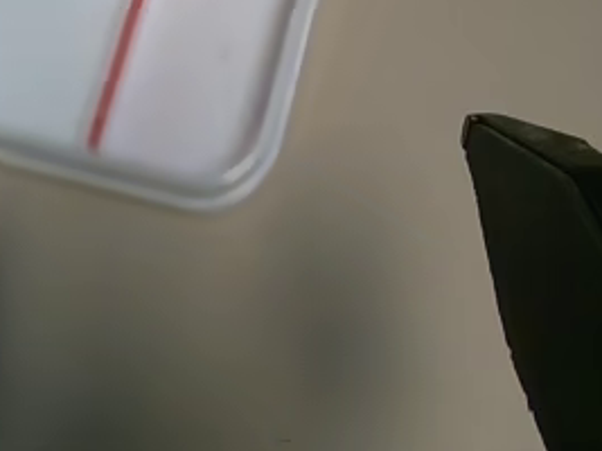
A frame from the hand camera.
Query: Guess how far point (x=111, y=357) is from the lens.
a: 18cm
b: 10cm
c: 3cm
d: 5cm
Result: a
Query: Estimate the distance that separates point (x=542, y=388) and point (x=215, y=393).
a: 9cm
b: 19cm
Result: a
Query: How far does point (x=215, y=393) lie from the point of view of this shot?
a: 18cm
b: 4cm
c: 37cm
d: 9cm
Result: a
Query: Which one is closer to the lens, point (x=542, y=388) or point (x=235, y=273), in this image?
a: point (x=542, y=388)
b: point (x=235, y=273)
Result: a
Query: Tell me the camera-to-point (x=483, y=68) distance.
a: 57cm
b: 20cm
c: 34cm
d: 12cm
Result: b
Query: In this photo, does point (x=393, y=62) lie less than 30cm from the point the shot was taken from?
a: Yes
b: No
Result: a
